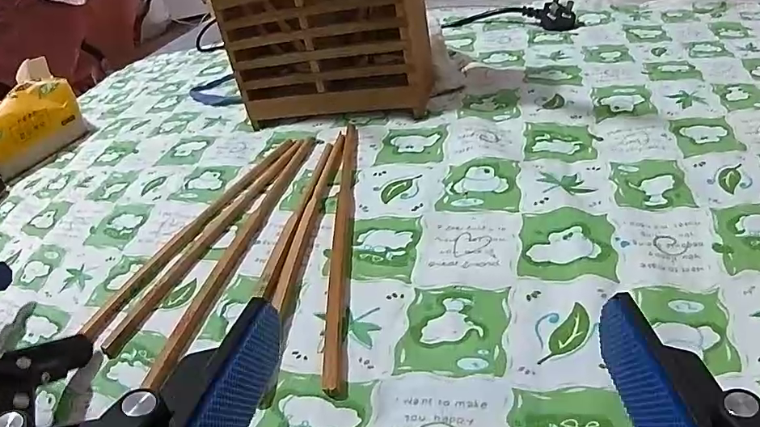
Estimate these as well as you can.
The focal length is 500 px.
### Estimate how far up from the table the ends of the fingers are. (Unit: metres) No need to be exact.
0.05

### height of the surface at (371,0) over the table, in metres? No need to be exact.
0.08

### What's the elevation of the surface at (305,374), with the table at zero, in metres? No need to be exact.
0.00

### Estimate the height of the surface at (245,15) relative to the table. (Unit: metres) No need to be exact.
0.09

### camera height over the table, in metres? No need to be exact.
0.15

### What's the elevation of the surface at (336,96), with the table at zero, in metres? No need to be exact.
0.02

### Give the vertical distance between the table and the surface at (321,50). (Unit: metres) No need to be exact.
0.05

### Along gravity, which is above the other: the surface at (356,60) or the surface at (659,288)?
surface at (356,60)

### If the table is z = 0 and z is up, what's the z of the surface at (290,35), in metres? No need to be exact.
0.07

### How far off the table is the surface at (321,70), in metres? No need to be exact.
0.04

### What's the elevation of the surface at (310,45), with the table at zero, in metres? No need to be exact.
0.06

